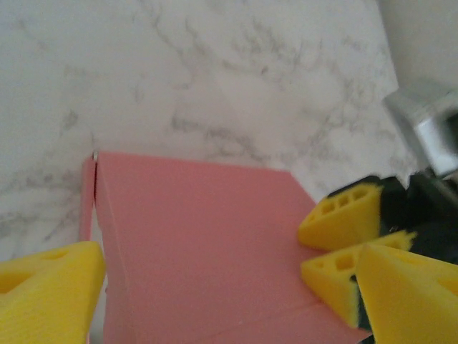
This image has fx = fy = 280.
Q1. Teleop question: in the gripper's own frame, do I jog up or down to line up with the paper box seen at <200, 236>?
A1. down

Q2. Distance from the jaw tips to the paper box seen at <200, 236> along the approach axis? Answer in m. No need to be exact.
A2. 0.06

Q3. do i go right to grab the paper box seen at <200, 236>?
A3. No.

